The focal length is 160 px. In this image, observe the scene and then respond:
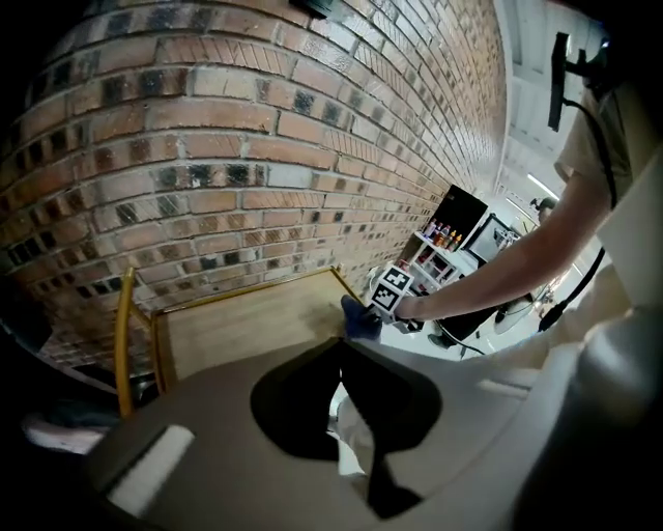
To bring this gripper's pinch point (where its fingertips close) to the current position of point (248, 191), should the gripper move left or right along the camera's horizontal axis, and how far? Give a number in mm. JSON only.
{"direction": "left", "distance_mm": 210}

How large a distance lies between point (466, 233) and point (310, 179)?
49.37 inches

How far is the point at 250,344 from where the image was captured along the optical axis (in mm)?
347

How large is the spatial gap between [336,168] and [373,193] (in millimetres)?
230

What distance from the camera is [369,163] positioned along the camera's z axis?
18.43 inches

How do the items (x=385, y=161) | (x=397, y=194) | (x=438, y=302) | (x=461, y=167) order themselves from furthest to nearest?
(x=461, y=167) → (x=397, y=194) → (x=385, y=161) → (x=438, y=302)

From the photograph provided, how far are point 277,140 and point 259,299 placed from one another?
42.8 centimetres

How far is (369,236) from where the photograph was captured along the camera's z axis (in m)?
0.811

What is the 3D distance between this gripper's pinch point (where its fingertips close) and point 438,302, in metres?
0.267

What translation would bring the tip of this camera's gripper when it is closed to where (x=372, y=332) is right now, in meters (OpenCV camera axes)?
(0.099, 0.144, 0.306)

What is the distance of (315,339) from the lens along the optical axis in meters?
0.420

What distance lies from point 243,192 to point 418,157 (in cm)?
71.0

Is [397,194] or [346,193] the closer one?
[346,193]

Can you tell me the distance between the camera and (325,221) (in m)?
0.546

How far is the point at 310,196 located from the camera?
1.431 ft

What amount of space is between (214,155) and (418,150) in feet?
2.386

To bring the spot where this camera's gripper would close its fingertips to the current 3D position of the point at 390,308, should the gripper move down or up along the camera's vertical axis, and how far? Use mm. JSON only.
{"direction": "down", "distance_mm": 50}

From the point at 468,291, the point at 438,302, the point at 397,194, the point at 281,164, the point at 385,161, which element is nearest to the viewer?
the point at 468,291

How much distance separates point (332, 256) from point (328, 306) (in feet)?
0.898

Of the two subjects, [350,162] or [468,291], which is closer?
[468,291]

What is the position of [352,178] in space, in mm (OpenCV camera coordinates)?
(60, -276, 478)

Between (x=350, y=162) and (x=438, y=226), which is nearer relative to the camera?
(x=350, y=162)

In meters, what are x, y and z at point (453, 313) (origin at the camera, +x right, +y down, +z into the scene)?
(0.235, 0.101, 0.260)

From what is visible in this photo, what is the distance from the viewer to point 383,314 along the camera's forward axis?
37.0 cm

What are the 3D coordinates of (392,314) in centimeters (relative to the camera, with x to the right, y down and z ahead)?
(13.1, 11.9, 33.7)

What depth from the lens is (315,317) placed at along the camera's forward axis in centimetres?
47.3

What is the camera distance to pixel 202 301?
360mm
